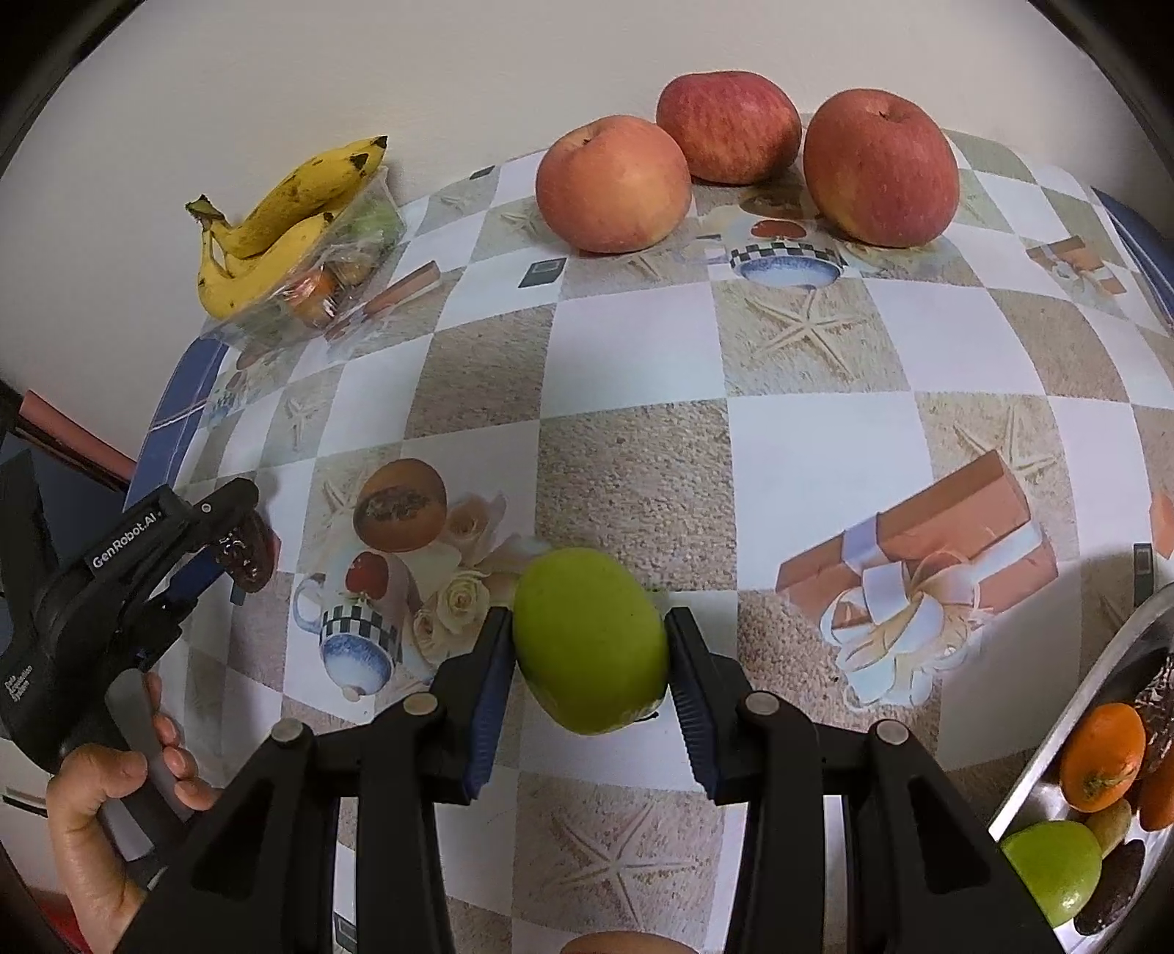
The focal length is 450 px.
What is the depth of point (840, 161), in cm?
12.2
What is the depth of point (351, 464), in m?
0.198
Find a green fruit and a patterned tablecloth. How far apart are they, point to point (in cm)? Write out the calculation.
Green fruit: at (591, 638), depth: about 10.0 cm
Patterned tablecloth: at (639, 470), depth: about 14.7 cm
Difference across the image: about 4.5 cm
Depth difference = 14.7 - 10.0 = 4.7 cm
Distance = sqrt(difference across the image^2 + depth difference^2) = sqrt(4.5^2 + 4.7^2) = 6.5 cm
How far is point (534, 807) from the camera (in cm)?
12.3
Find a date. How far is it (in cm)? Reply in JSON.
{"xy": [249, 553], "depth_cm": 18.4}
